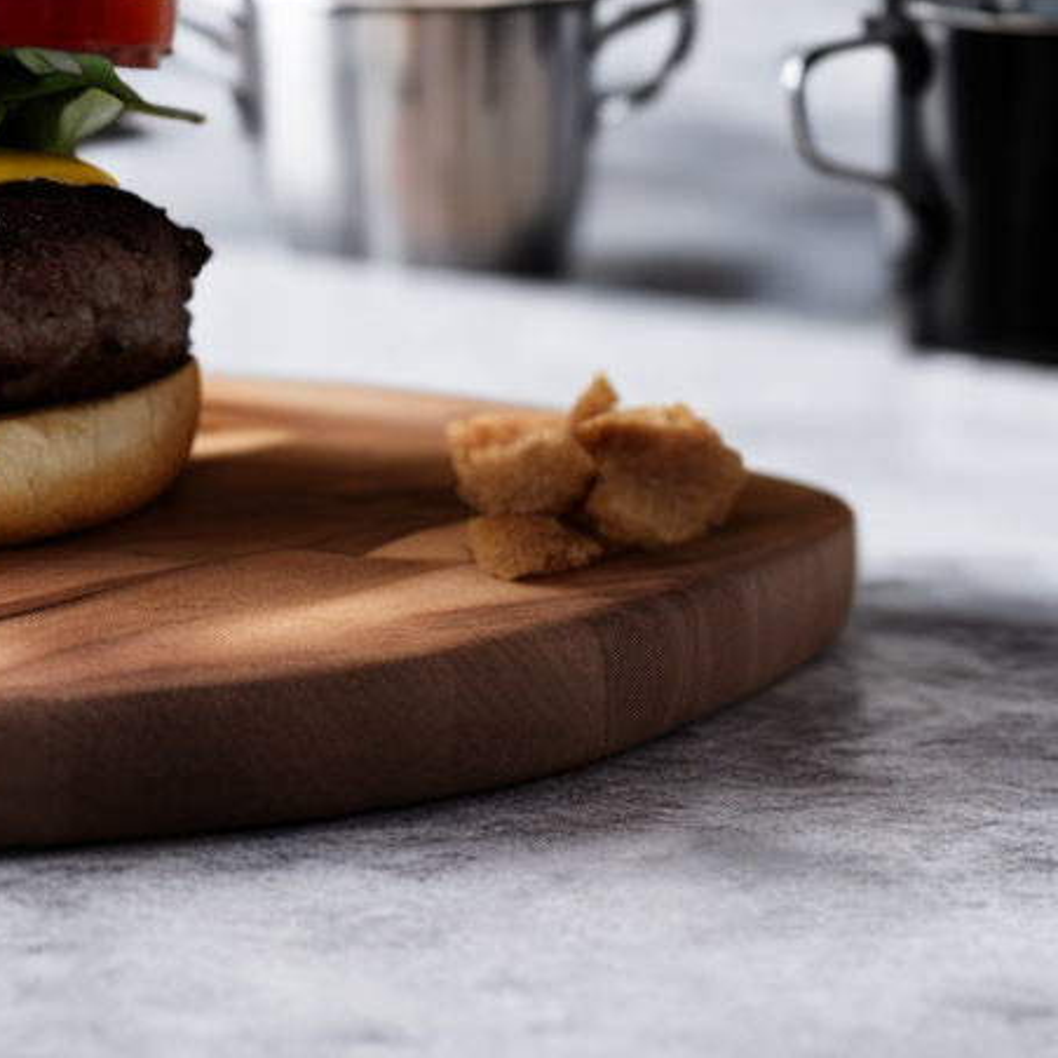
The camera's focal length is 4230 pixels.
camera-to-mug handle located at (805, 123) distance	67.3 cm.
lens-to-crumb located at (658, 477) distance	51.9 cm.
sensor-to-point at (937, 130) distance	67.4 cm.
nearer to lens (the point at (920, 803) / the point at (193, 177))	The point at (920, 803).
the point at (547, 498) distance from lens	51.9 cm.
